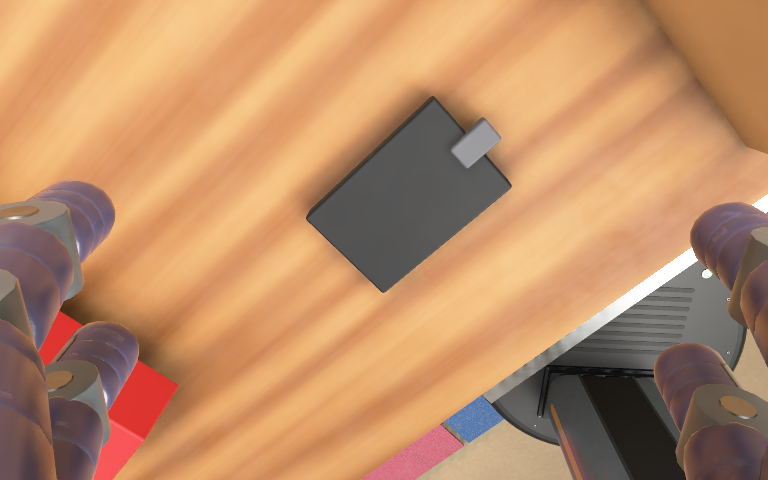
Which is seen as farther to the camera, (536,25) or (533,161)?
(533,161)

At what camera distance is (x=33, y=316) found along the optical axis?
3.59 inches

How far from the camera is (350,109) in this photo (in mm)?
355

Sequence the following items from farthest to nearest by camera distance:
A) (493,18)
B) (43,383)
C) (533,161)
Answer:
(533,161)
(493,18)
(43,383)

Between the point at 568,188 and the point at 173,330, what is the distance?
32.3 cm

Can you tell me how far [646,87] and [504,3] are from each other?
0.11m

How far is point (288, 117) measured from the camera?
0.36 metres

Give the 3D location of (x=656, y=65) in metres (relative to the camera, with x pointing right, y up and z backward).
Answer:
(0.174, 0.112, -0.338)

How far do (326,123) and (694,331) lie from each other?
108.1 cm

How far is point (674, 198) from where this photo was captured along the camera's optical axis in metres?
0.37

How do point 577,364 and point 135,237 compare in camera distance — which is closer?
point 135,237

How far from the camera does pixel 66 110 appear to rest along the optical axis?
14.25 inches

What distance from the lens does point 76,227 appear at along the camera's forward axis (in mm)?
125

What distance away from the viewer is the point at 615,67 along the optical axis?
33.9cm

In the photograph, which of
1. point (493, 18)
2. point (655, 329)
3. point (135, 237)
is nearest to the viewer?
point (493, 18)

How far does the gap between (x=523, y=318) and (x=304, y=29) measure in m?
0.26

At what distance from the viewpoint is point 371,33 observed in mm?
337

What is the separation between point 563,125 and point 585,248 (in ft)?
0.30

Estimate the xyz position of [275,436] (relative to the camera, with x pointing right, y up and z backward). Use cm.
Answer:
(-9.5, -17.2, -46.2)

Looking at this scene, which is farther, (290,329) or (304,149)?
(290,329)

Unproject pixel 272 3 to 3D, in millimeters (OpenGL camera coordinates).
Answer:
(-70, 149, -332)

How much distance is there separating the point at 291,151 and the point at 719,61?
0.869 ft

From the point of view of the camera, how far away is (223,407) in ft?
1.48
